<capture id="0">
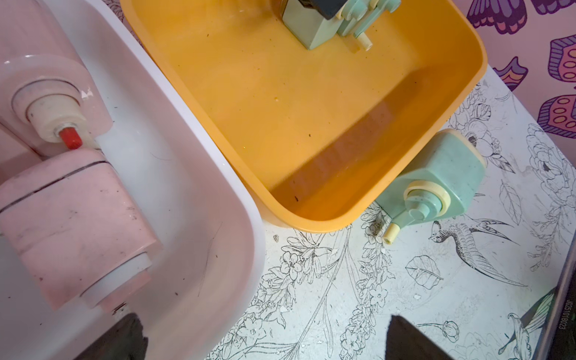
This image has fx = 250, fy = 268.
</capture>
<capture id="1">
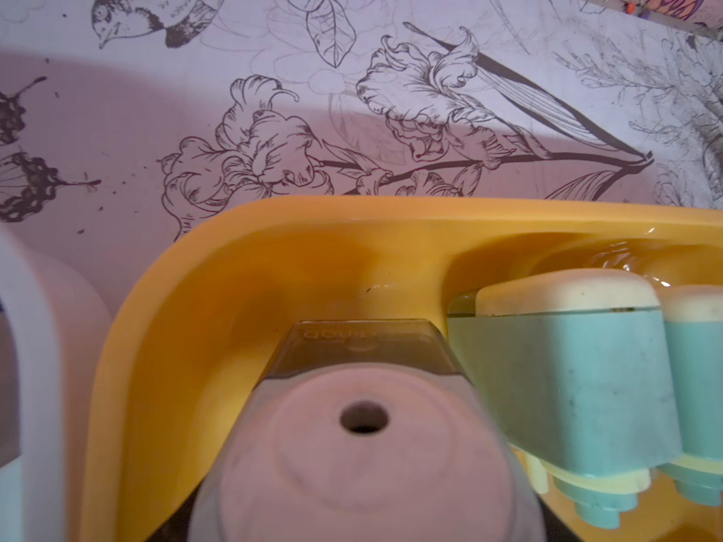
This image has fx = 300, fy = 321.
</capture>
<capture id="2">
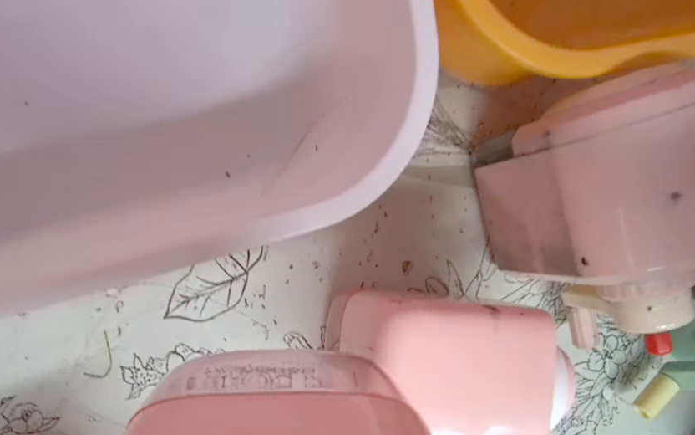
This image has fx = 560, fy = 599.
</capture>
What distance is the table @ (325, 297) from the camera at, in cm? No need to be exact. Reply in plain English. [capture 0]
The table @ (325, 297) sits about 23 cm away.
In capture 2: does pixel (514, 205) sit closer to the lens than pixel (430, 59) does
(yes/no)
No
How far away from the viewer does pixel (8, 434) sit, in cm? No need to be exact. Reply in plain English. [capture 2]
21 cm, roughly.
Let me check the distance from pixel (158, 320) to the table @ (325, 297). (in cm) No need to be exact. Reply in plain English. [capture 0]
14 cm
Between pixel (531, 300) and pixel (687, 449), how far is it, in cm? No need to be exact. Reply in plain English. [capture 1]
The distance is about 7 cm.
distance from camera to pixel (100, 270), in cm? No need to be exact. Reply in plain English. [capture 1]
13 cm.
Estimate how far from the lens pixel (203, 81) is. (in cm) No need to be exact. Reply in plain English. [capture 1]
Roughly 14 cm.
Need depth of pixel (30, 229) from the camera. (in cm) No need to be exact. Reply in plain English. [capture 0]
Its depth is about 10 cm.
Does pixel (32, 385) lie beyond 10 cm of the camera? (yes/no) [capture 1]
No
